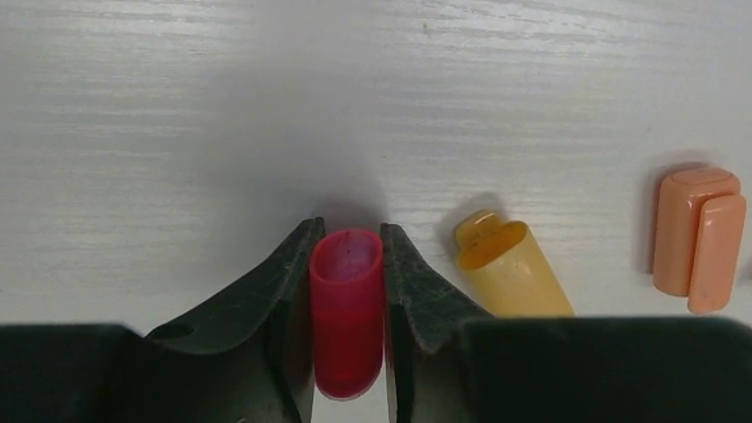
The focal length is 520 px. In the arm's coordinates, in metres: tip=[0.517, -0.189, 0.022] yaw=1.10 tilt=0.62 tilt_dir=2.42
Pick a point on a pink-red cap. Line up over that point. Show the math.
Pink-red cap: at (345, 311)
Where the gripper would land: (352, 229)
Error right in the picture ≈ -0.006 m
Error up in the picture ≈ -0.003 m
Picture right, in the arm's axes = (cos(yaw), sin(yaw)) = (cos(1.10), sin(1.10)) = (0.454, 0.891)
Picture up, in the arm's axes = (-sin(yaw), cos(yaw)) = (-0.891, 0.454)
Move = error right × picture right + error up × picture up = -0.006 × (0.454, 0.891) + (-0.003) × (-0.891, 0.454) = (0.000, -0.007) m
Goal = tip + move = (0.517, -0.189) + (0.000, -0.007) = (0.517, -0.196) m
Length of the move = √(0.000² + (-0.007)²) = 0.007 m
Lined up already (within 0.02 m)? 0.007 < 0.02, so yes
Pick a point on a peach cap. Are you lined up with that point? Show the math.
Peach cap: at (698, 237)
Where the gripper would land: (352, 229)
Error right in the picture ≈ 0.103 m
Error up in the picture ≈ -0.006 m
Picture right, in the arm's axes = (cos(yaw), sin(yaw)) = (cos(1.10), sin(1.10)) = (0.454, 0.891)
Picture up, in the arm's axes = (-sin(yaw), cos(yaw)) = (-0.891, 0.454)
Move = error right × picture right + error up × picture up = 0.103 × (0.454, 0.891) + (-0.006) × (-0.891, 0.454) = (0.052, 0.089) m
Goal = tip + move = (0.517, -0.189) + (0.052, 0.089) = (0.569, -0.100) m
Length of the move = √(0.052² + 0.089²) = 0.103 m
Lined up (within 0.02 m)? 0.103 ≥ 0.02, so no
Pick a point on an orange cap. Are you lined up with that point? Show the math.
Orange cap: at (512, 266)
Where the gripper would land: (352, 229)
Error right in the picture ≈ 0.045 m
Error up in the picture ≈ -0.011 m
Picture right, in the arm's axes = (cos(yaw), sin(yaw)) = (cos(1.10), sin(1.10)) = (0.454, 0.891)
Picture up, in the arm's axes = (-sin(yaw), cos(yaw)) = (-0.891, 0.454)
Move = error right × picture right + error up × picture up = 0.045 × (0.454, 0.891) + (-0.011) × (-0.891, 0.454) = (0.030, 0.035) m
Goal = tip + move = (0.517, -0.189) + (0.030, 0.035) = (0.547, -0.154) m
Length of the move = √(0.030² + 0.035²) = 0.046 m
Lined up (within 0.02 m)? 0.046 ≥ 0.02, so no
